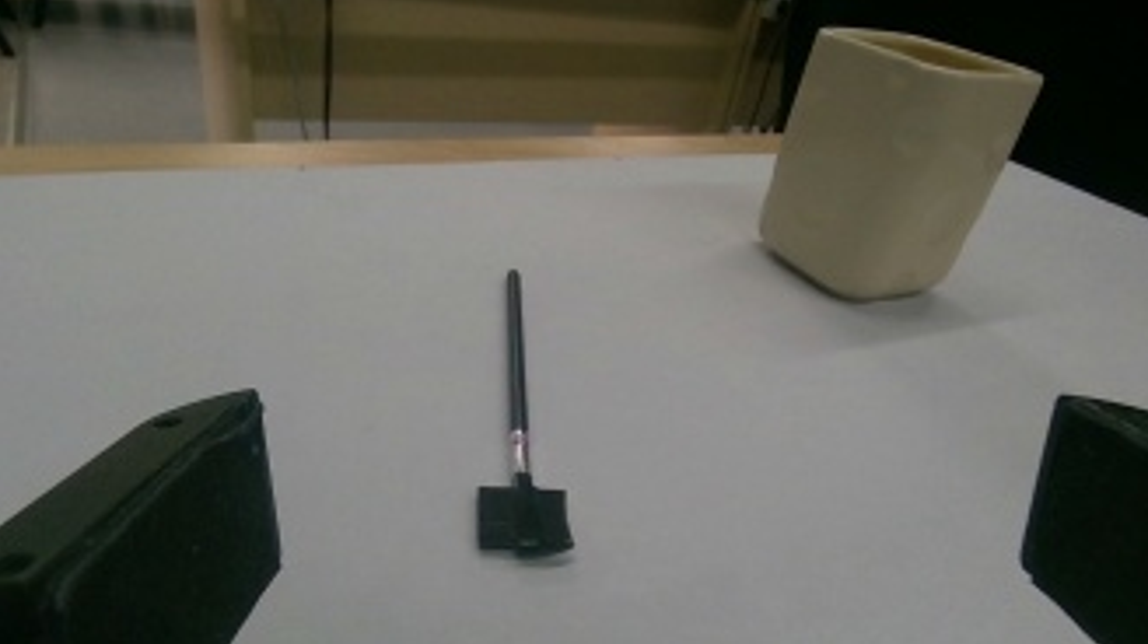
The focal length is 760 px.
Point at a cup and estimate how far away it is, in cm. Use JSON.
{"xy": [911, 106], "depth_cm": 30.9}
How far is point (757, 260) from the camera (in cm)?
38.8
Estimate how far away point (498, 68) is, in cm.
163.6
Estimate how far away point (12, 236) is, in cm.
28.7
